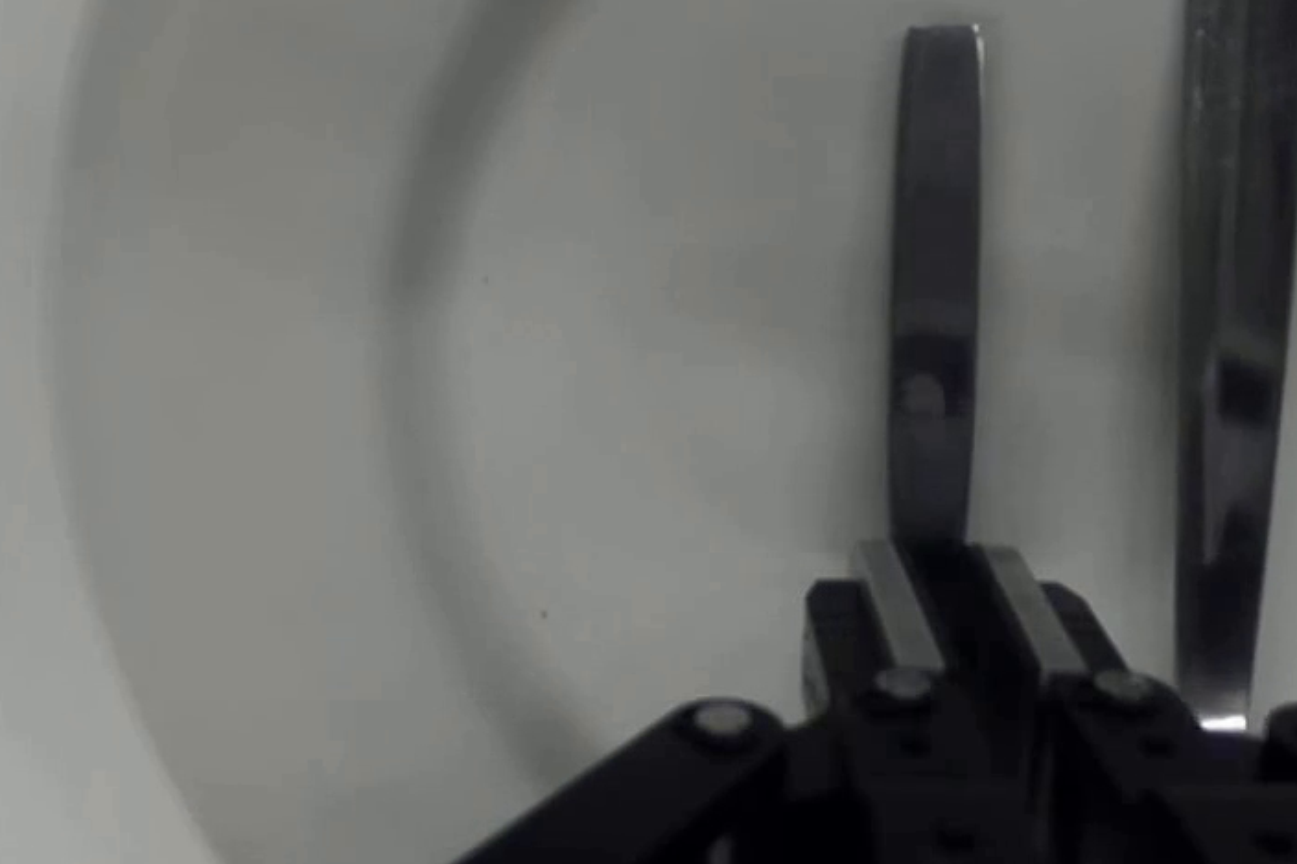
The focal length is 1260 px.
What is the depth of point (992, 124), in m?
0.173
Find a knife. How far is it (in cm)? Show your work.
Pixel: (938, 240)
Edge pixels: (926, 546), (942, 25)
Apparent size = √((942 - 926)² + (546 - 25)²) = 521 px
True size ≈ 7.0 cm
Depth = focal length × true size / apparent size = 1260 × 7.0 / 521 = 16.9 cm
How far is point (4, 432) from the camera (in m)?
0.189
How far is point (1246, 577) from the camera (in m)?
0.178
